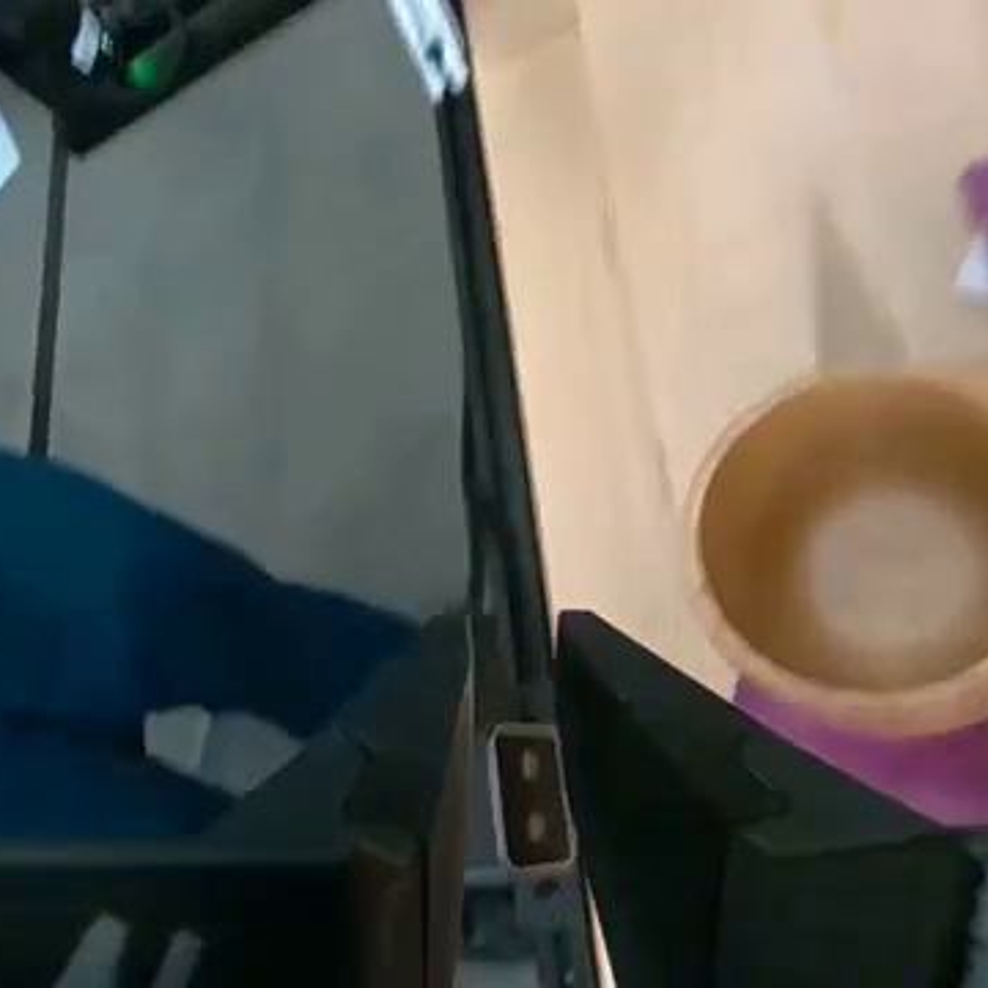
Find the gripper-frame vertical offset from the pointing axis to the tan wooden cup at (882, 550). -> down 2 inches
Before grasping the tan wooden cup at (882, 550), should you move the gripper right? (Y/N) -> Y
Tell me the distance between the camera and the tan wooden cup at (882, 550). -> 11 inches
